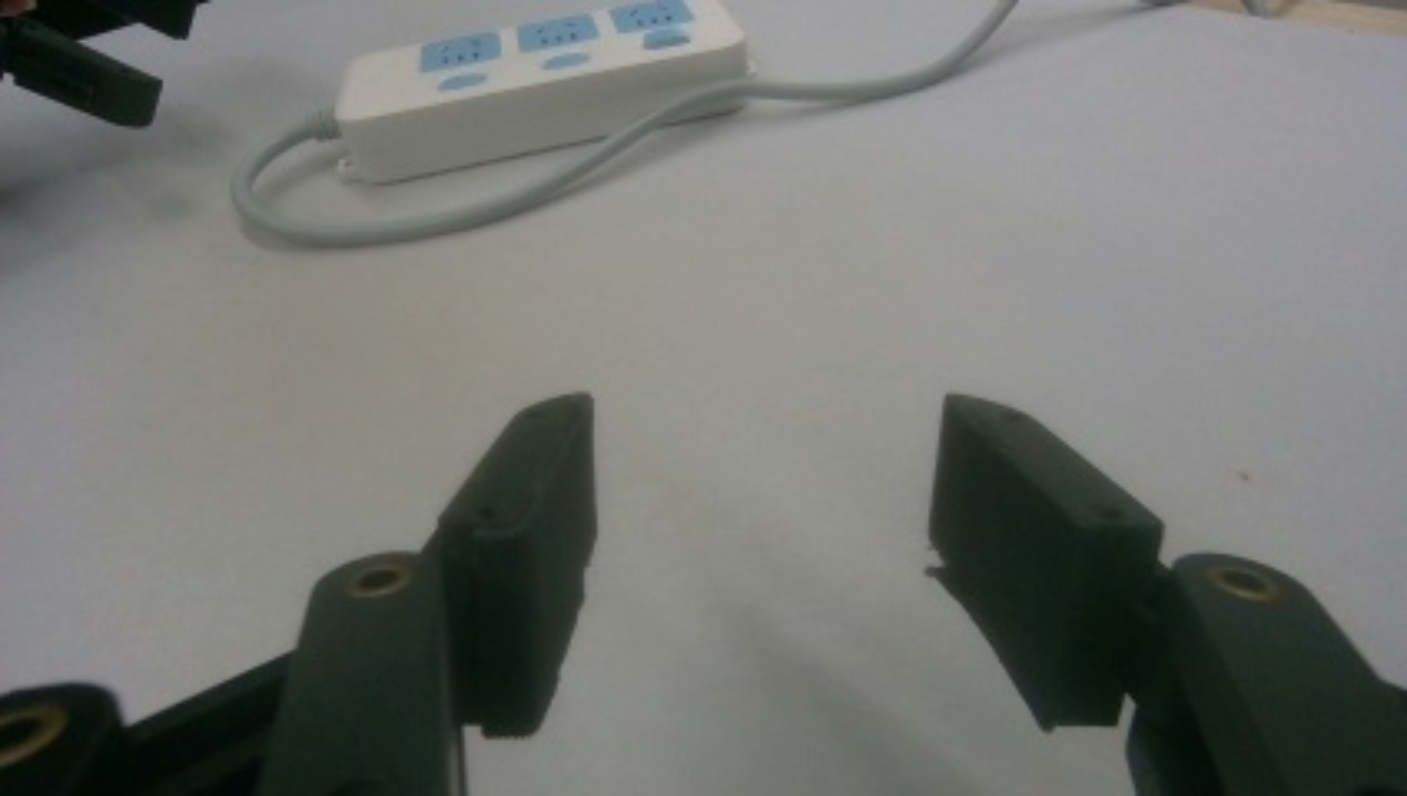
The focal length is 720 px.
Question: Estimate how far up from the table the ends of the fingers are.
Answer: About 2.2 inches

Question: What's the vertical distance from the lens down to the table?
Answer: About 5.7 inches

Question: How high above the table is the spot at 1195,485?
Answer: About 0.0 inches

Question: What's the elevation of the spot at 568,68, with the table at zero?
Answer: About 1.1 inches

